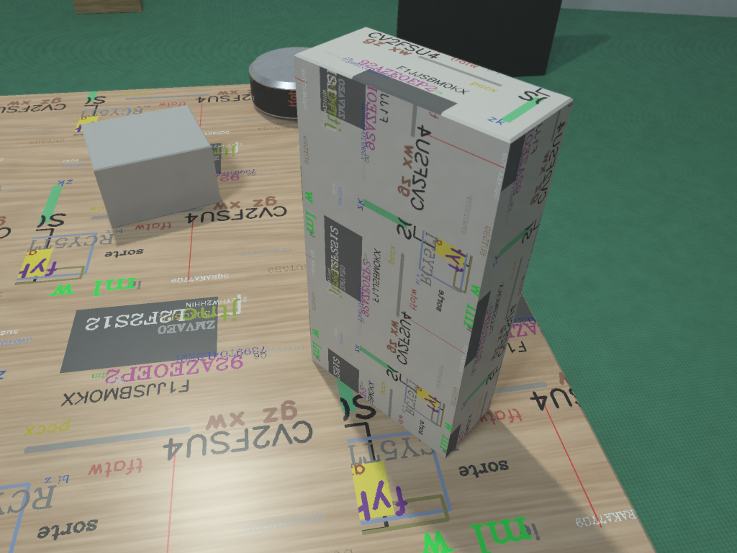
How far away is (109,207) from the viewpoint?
1.292 feet

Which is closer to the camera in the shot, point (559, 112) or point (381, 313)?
point (559, 112)

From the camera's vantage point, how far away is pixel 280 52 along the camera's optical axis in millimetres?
546

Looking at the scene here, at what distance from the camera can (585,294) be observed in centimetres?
165.6

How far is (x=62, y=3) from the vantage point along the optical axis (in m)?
3.286

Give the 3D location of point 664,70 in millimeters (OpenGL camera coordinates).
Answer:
(1395, 971, -2816)

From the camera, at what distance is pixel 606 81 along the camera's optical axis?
8.887 feet

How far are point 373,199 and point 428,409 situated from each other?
0.103m

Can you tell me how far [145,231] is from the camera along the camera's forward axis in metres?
0.403

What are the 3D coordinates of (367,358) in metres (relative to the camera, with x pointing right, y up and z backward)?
(-0.001, -0.039, -0.283)

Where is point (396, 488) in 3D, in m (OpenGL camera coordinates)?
(0.013, -0.096, -0.270)

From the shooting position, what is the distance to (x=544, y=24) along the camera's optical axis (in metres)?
2.572

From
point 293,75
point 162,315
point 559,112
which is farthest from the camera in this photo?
point 293,75

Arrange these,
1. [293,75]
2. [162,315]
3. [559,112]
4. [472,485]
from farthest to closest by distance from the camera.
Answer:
[293,75]
[162,315]
[472,485]
[559,112]

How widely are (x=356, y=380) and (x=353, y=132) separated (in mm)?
137

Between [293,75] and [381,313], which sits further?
[293,75]

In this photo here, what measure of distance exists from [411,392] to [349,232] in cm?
8.1

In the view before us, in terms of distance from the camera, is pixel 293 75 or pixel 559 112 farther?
pixel 293 75

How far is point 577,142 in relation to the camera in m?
2.282

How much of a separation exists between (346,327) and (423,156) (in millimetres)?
112

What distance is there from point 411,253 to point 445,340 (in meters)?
0.039

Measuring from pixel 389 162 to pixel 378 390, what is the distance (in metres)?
0.128

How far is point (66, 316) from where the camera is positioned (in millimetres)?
344
